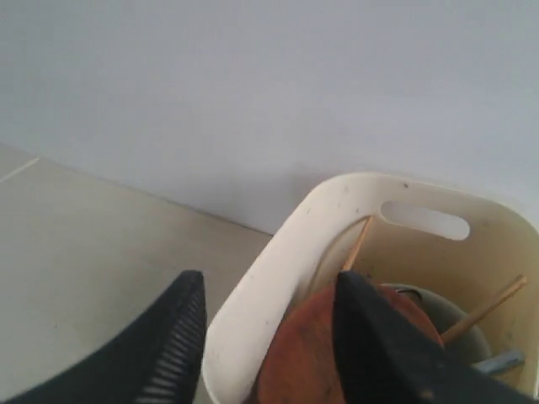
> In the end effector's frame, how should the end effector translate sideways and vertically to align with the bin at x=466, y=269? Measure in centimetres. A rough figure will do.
18 cm right and 12 cm down
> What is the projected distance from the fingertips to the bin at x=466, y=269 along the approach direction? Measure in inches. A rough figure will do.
9 in
